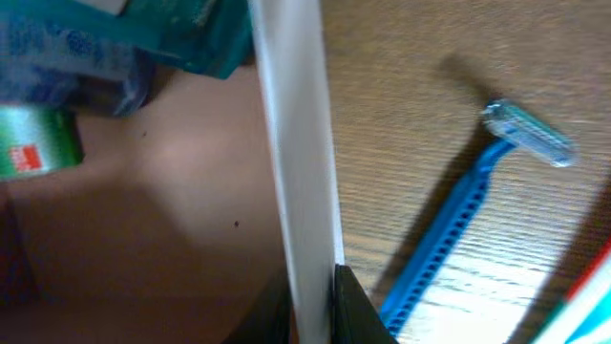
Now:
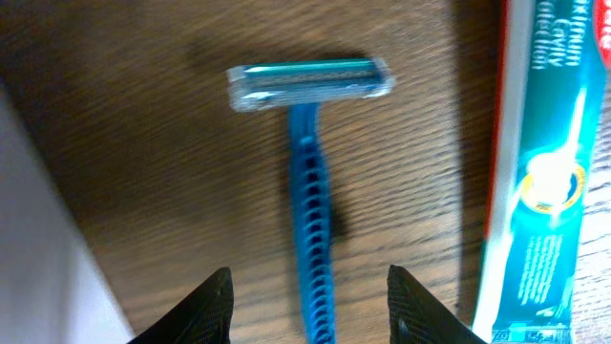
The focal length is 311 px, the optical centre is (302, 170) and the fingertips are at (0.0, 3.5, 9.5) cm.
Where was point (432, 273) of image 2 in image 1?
[502, 310]
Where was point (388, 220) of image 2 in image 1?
[493, 254]
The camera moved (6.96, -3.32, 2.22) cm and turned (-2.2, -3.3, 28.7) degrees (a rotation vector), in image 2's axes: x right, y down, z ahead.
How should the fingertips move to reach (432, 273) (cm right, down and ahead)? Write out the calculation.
Match in image 1: (502, 310)
Lens distortion: small
Corrected for the turn = (502, 310) rotated by (2.2, 3.3, -28.7) degrees = (568, 182)
Parallax in x = 568 − 432 = 136 px
Pixels from centre = 568 − 302 = 266 px
Depth = (focal length × move right − pixels from centre × move ahead) ÷ parallax = (311 × 6.96 − 266 × 2.22) ÷ 136 = (2164.56 − 590.52) ÷ 136 = 1574.04 ÷ 136 = 11.6 cm
Right of the camera = (x − centre x) × depth ÷ focal length = (432 − 302) × 11.6 ÷ 311 = 4.8 cm
Down from the camera = (y − centre y) × depth ÷ focal length = (273 − 170) × 11.6 ÷ 311 = 3.8 cm
Offset = (right, down, depth) − fingertips = (4.8, 3.8, 11.6) − (0.0, 3.5, 9.5) = (4.8, 0.3, 2.1) cm
Is that point where the fingertips would close? no
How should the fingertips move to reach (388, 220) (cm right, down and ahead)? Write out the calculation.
Match in image 1: (493, 254)
Lens distortion: small
Corrected for the turn = (493, 254) rotated by (2.2, 3.3, -28.7) degrees = (532, 135)
Parallax in x = 532 − 388 = 144 px
Pixels from centre = 532 − 302 = 230 px
Depth = (focal length × move right − pixels from centre × move ahead) ÷ parallax = (311 × 6.96 − 230 × 2.22) ÷ 144 = (2164.56 − 510.6) ÷ 144 = 1653.96 ÷ 144 = 11.5 cm
Right of the camera = (x − centre x) × depth ÷ focal length = (388 − 302) × 11.5 ÷ 311 = 3.2 cm
Down from the camera = (y − centre y) × depth ÷ focal length = (220 − 170) × 11.5 ÷ 311 = 1.8 cm
Offset = (right, down, depth) − fingertips = (3.2, 1.8, 11.5) − (0.0, 3.5, 9.5) = (3.2, -1.7, 2.0) cm
Is that point where the fingertips would close? no
